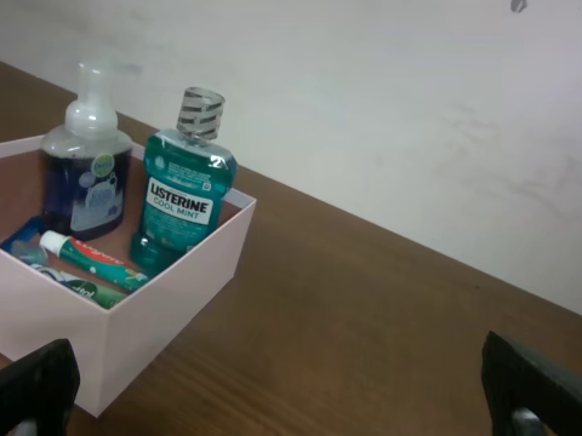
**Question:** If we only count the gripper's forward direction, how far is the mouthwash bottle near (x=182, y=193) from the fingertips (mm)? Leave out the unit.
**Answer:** 230

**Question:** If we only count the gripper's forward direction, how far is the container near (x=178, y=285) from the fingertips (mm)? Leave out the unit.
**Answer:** 154

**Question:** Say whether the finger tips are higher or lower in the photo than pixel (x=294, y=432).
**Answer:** Higher.

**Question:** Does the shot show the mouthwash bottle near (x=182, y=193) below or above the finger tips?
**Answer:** Above.

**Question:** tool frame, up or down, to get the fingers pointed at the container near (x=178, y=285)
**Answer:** down

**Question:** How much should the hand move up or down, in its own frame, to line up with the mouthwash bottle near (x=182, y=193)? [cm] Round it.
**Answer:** down by 5

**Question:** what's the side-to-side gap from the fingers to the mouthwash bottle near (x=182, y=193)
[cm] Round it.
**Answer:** left by 7

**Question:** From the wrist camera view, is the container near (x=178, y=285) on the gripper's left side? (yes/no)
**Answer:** Yes.

